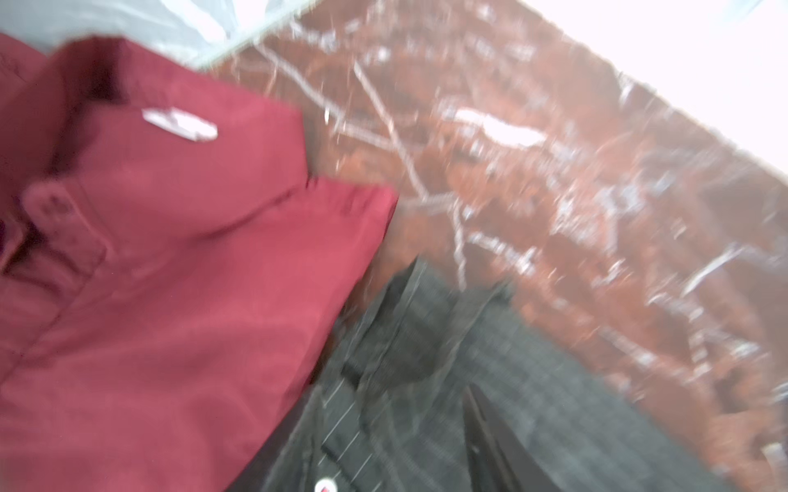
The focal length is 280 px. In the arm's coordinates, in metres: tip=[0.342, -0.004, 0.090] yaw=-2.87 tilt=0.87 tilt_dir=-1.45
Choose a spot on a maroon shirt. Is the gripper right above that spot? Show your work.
Maroon shirt: pixel (184, 260)
Where the gripper would land: (366, 388)
Gap right in the picture ≈ -0.101 m
Gap up in the picture ≈ 0.060 m
Picture right, in the arm's axes = (cos(yaw), sin(yaw)) = (cos(-2.87), sin(-2.87)) = (-0.963, -0.268)
Picture up, in the arm's axes = (-sin(yaw), cos(yaw)) = (0.268, -0.963)
Move = gap right · picture right + gap up · picture up = -0.101 · (-0.963, -0.268) + 0.060 · (0.268, -0.963) = (0.113, -0.031) m
New position = tip + move = (0.342, -0.004) + (0.113, -0.031) = (0.455, -0.035) m
Distance to move = √(0.113² + (-0.031)²) = 0.117 m
Lined up (within 0.02 m)? 0.117 ≥ 0.02, so no
